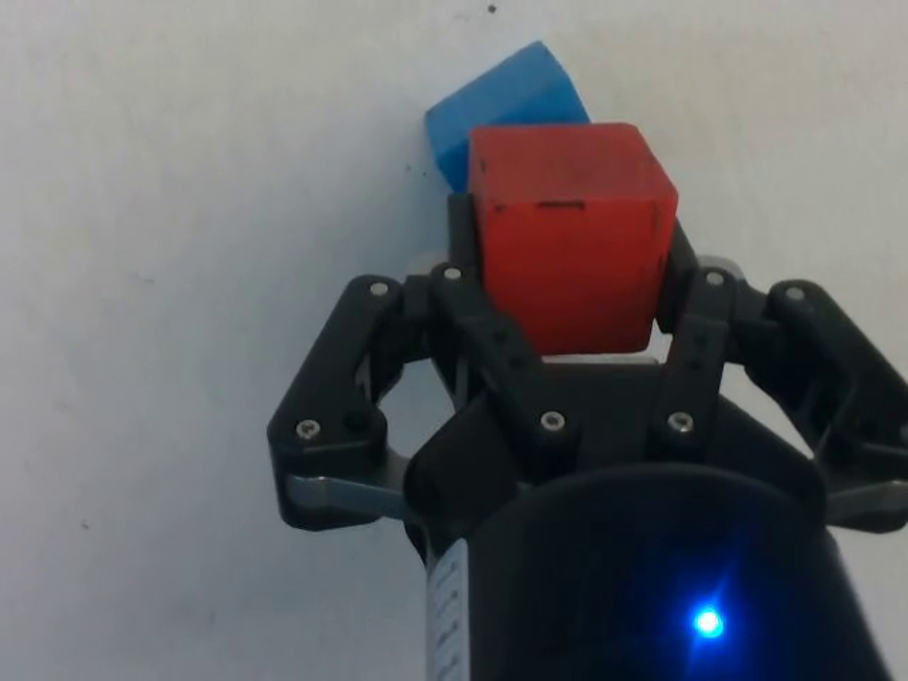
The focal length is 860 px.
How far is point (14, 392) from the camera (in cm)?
36.5
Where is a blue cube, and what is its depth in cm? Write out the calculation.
Pixel: (528, 91)
Opposite edges: (433, 153), (568, 77)
Size in the image = √((568 − 433)² + (153 − 77)²) = 155 px
Actual size ≈ 4.9 cm
Distance = focal length × actual size ÷ size in the image = 860 × 4.9 ÷ 155 = 27.2 cm
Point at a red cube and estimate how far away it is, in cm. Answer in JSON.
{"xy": [554, 251], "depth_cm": 19.3}
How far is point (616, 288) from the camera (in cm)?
19.9
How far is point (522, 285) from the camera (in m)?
0.199
